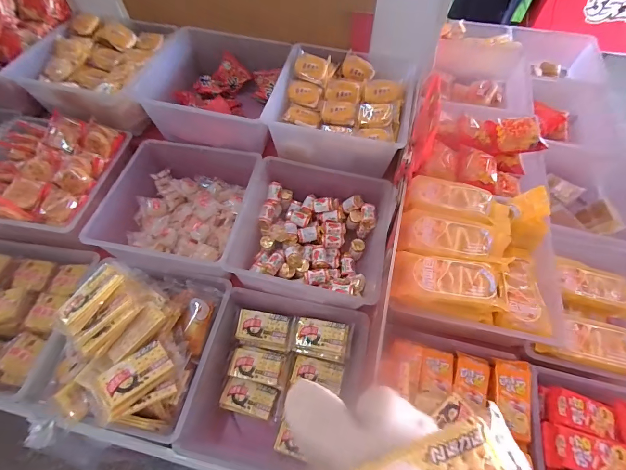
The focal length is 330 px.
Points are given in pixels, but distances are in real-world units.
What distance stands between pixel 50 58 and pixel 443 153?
2.950ft

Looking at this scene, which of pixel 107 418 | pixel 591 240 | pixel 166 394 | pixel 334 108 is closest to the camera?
pixel 107 418

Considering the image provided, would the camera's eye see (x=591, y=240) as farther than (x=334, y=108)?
Yes

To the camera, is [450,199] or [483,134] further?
[483,134]

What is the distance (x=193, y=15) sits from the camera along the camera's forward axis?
37.48 inches

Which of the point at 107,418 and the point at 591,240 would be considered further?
the point at 591,240

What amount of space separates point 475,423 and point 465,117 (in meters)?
0.78

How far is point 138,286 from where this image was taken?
1.991 feet

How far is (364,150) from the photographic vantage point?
68.9cm

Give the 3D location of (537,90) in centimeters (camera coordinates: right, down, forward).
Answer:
(77.4, -49.9, 114.8)

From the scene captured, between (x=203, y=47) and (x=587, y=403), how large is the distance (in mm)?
1140

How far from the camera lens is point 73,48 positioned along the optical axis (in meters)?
0.75

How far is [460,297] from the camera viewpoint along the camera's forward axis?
21.62 inches

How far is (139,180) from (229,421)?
543mm

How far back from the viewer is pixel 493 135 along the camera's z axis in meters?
0.77

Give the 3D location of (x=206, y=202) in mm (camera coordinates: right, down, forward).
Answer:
(-242, -73, 755)

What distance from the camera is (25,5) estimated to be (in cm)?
73.2

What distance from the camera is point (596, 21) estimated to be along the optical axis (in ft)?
5.83

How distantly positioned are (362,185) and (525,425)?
1.757 ft

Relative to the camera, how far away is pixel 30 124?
71.1 centimetres

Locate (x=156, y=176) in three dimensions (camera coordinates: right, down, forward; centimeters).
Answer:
(-36.6, -13.7, 78.1)

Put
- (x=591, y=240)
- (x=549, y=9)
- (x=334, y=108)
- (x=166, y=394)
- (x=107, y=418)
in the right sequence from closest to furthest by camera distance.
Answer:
(x=107, y=418) → (x=166, y=394) → (x=334, y=108) → (x=591, y=240) → (x=549, y=9)

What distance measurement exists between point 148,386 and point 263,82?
28.23 inches
